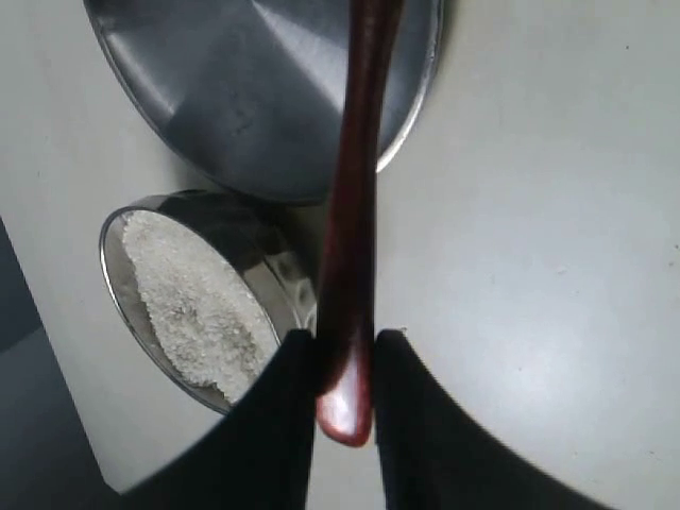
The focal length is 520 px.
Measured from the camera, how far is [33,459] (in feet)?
3.62

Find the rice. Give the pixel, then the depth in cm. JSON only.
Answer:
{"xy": [191, 308], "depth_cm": 31.5}

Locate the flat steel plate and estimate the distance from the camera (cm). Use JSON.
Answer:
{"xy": [255, 85], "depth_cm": 26.6}

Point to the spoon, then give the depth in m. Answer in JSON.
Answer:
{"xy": [356, 213], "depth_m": 0.111}

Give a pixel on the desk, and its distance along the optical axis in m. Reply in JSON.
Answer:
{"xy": [531, 266], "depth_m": 0.228}

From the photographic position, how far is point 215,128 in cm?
28.7

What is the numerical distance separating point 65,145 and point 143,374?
24.7 cm

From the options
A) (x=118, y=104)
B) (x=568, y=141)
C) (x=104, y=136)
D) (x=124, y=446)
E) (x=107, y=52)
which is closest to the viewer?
(x=568, y=141)

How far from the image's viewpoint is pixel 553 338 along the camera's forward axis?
23.9 centimetres

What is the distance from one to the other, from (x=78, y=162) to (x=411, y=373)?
38.3cm

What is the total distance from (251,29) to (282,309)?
135 millimetres

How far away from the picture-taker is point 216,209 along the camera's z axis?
262mm

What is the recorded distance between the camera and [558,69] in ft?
0.61

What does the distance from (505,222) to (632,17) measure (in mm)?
89

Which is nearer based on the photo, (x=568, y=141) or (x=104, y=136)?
(x=568, y=141)

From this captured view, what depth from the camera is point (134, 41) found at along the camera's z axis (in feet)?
0.92

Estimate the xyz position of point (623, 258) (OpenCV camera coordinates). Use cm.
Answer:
(11.0, 1.1, 20.4)

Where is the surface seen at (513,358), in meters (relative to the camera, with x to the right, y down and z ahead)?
(0.086, 0.062, 0.257)

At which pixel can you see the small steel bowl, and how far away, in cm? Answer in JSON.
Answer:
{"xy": [285, 278], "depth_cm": 25.6}

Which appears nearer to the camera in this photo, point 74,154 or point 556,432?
point 556,432

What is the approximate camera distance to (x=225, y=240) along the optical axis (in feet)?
0.81

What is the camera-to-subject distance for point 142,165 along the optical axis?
356 millimetres
